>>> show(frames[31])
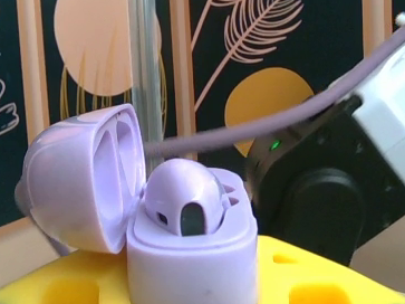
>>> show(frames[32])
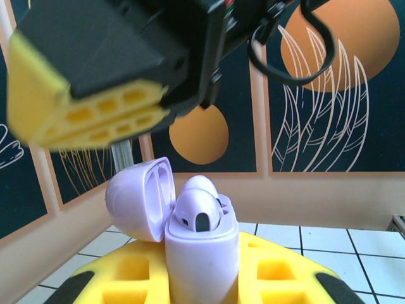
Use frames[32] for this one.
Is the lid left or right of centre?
left
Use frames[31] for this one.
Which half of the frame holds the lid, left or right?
left
